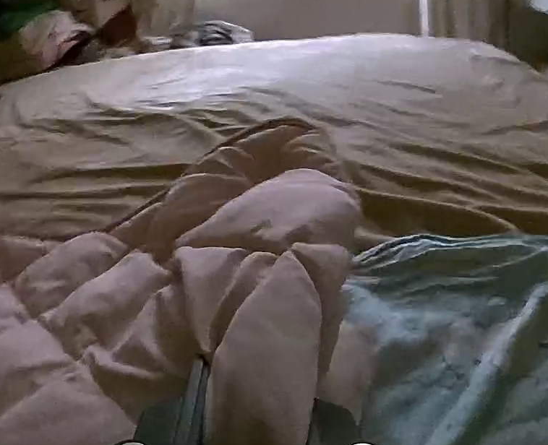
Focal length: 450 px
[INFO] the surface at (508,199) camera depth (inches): 16.6
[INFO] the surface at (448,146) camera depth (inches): 21.2
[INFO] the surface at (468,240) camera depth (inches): 13.8
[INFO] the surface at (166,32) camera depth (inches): 87.5
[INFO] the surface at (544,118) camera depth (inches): 24.5
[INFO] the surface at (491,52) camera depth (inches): 43.9
